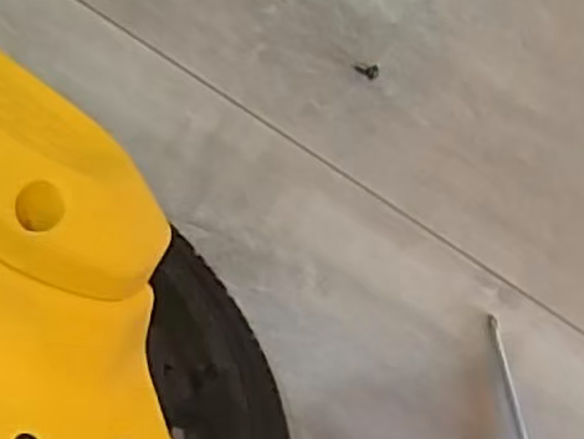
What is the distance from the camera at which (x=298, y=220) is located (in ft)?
1.730

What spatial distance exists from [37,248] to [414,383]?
1.079ft

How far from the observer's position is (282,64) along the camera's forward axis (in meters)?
0.514

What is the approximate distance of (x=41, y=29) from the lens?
52.8cm

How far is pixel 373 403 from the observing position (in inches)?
21.17

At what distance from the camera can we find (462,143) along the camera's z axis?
0.510 meters

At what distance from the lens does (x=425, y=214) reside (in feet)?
1.695

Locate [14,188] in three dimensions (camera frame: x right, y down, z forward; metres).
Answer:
(-0.093, -0.011, 0.268)

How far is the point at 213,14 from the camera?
51.5 cm

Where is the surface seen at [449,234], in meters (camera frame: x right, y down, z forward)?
(0.102, 0.009, 0.516)

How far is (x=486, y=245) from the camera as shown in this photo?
0.516m

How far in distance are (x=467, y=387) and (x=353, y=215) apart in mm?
136

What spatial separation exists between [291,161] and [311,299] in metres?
0.093

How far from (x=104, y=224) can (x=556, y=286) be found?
13.10 inches

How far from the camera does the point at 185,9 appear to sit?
0.517 meters

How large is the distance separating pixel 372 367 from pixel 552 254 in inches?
5.48

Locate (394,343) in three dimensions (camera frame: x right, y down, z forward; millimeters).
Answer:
(68, 82, 533)
